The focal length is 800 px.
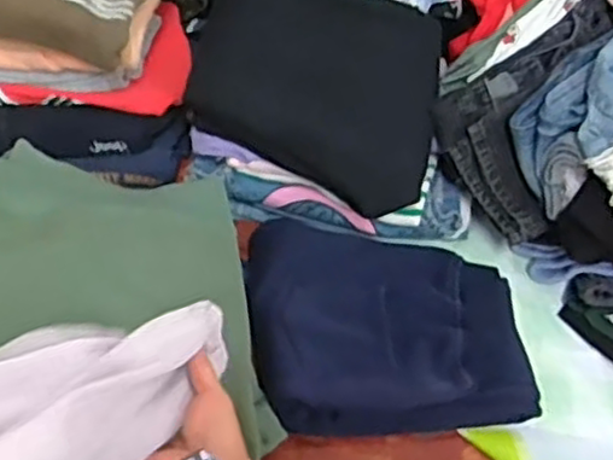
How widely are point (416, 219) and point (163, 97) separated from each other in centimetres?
30.8

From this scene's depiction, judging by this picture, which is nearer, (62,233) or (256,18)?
(62,233)

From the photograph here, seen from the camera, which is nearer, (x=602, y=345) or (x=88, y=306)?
(x=88, y=306)

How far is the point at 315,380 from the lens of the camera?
774mm

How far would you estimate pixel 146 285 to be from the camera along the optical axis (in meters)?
0.75

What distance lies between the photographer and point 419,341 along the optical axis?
2.630 feet

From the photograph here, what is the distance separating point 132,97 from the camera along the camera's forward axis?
2.800 feet

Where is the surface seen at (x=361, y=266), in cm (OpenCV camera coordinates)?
(5.7, 3.7, 84.9)

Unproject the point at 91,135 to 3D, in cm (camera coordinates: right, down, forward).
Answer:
(-23.5, -10.3, 86.2)

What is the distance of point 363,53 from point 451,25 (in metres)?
0.17

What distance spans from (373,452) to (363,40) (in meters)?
0.41

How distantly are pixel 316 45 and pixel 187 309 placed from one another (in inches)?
14.09

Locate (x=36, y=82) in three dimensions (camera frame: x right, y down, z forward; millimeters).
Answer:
(-282, -154, 822)

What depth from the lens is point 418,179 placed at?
859 mm

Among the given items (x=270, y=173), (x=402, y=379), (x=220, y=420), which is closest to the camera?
(x=220, y=420)

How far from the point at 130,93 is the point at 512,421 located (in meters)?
0.52

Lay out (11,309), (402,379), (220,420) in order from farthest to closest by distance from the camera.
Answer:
(402,379) → (11,309) → (220,420)

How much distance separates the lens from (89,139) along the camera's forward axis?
2.830ft

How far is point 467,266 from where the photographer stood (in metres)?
0.86

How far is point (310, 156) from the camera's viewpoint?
828 mm

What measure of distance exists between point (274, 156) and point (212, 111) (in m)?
0.08

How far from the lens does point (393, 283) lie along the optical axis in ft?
2.76
